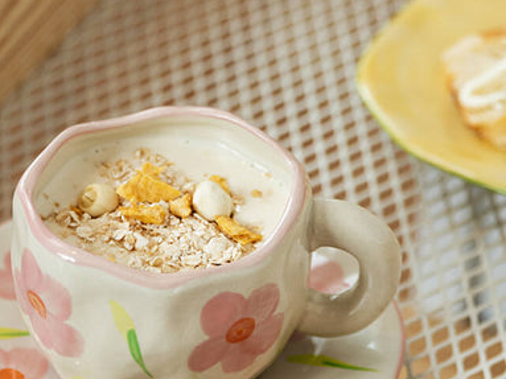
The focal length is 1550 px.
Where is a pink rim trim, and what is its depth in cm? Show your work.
Pixel: (139, 274)
Edges: (20, 200), (305, 197)
Apparent size = √((305 - 20)² + (200 - 197)²) = 285 px
Real size ≈ 8.8 cm
Distance = focal length × real size / apparent size = 1550 × 8.8 / 285 = 47.9 cm
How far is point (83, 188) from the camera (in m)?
0.509
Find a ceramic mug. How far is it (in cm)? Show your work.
Pixel: (193, 305)
Edges: (16, 289), (399, 266)
Apparent size = √((399 - 16)² + (289 - 266)²) = 384 px
Real size ≈ 12.0 cm
Distance = focal length × real size / apparent size = 1550 × 12.0 / 384 = 48.4 cm
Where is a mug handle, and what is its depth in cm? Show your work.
Pixel: (370, 264)
Edges: (344, 334), (358, 206)
Apparent size = √((358 - 344)² + (334 - 206)²) = 129 px
Real size ≈ 4.2 cm
Distance = focal length × real size / apparent size = 1550 × 4.2 / 129 = 50.5 cm
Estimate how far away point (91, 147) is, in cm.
52.0
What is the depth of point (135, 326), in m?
0.473
